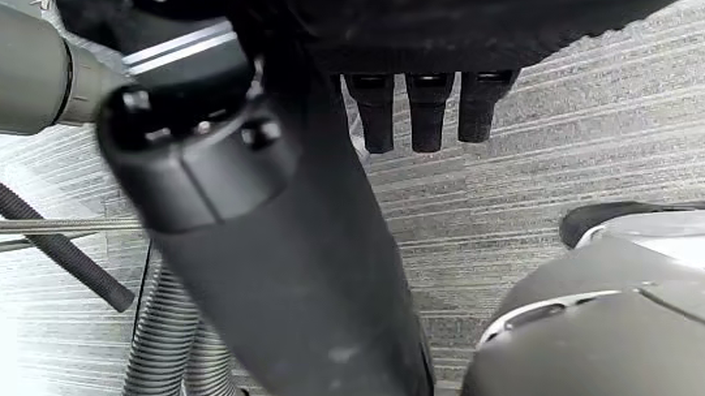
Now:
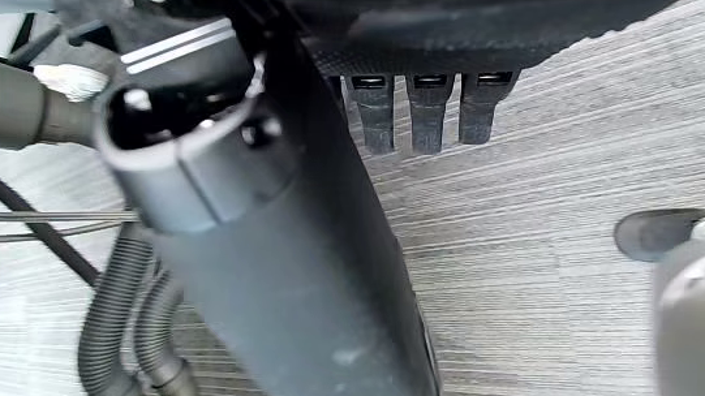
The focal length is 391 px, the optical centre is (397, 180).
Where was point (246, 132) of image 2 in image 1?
on the gripper
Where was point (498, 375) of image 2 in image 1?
hidden
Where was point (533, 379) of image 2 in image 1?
hidden
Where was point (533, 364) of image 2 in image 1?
hidden
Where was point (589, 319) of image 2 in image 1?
hidden
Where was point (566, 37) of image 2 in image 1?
on the gripper
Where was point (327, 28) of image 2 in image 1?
on the gripper
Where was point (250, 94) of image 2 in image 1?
on the gripper
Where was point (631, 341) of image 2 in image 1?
out of view
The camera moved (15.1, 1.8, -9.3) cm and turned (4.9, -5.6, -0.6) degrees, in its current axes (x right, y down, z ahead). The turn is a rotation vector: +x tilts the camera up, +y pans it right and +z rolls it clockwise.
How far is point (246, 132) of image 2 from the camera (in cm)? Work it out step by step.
Same point in image 1: it moves with the camera, so can't triangulate
Estimated depth ~ 4.8 cm
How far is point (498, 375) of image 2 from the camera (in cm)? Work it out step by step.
Same point in image 1: hidden, so can't triangulate
Estimated depth ~ 62.6 cm
